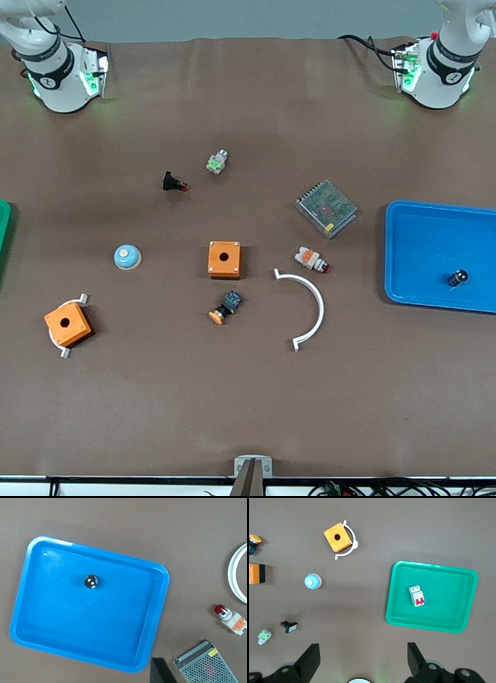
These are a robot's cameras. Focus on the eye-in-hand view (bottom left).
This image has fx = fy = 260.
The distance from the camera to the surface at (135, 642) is 25.4 in.
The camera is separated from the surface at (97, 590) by 24.3 in.
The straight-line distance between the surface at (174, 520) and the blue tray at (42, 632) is 16.3 in.
